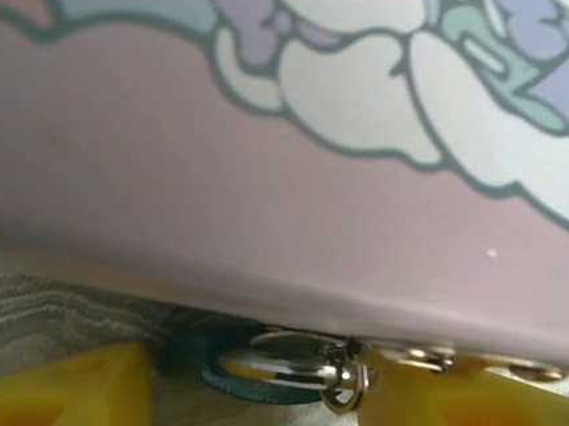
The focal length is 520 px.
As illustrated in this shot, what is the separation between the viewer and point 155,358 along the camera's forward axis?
9.8cm

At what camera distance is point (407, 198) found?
0.054 meters

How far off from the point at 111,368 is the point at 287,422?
0.044m

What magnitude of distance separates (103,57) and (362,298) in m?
0.034

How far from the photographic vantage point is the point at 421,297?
54 mm

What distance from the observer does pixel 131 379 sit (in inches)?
3.26

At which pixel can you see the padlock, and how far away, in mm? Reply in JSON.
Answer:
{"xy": [269, 367], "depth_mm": 86}

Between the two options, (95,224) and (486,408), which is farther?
(486,408)

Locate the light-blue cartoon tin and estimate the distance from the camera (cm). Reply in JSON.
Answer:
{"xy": [145, 186], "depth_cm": 4.6}

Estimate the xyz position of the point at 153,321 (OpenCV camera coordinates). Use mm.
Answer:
(-25, 21, 99)

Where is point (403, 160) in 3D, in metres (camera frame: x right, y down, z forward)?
(0.012, -0.005, 0.054)

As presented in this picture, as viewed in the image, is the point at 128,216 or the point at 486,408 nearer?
the point at 128,216

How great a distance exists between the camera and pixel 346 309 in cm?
5.3

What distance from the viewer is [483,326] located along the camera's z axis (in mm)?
56

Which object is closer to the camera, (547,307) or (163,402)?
(547,307)

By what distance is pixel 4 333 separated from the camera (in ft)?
0.286

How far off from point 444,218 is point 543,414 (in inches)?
1.27

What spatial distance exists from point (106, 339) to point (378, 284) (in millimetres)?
61

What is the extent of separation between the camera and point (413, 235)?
5.4 centimetres
